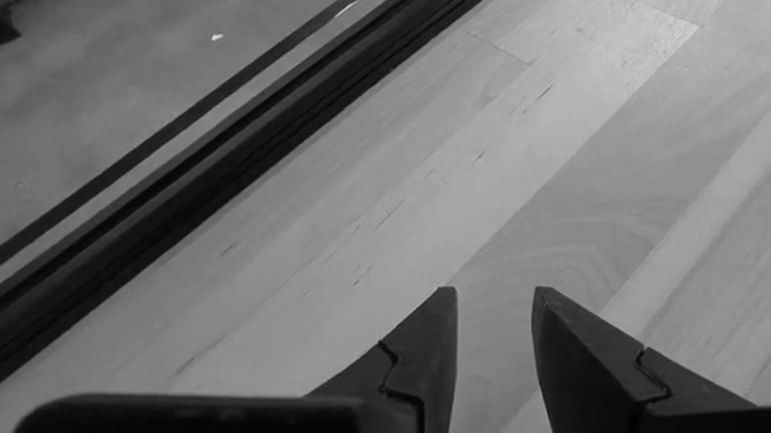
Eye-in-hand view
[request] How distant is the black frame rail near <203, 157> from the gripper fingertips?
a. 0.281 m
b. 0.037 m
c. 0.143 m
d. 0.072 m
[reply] c
